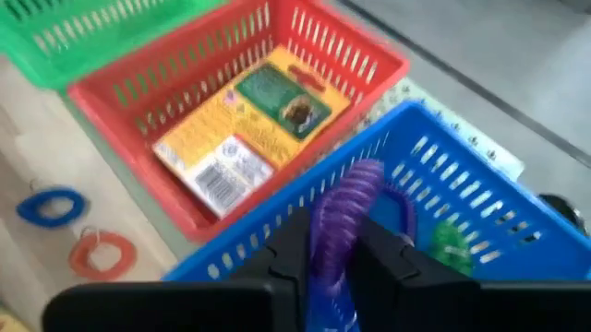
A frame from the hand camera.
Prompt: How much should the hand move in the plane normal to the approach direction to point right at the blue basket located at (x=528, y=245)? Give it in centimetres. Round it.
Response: 10 centimetres right, 3 centimetres down

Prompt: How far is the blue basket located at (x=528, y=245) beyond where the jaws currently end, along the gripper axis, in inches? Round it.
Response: 1 inch

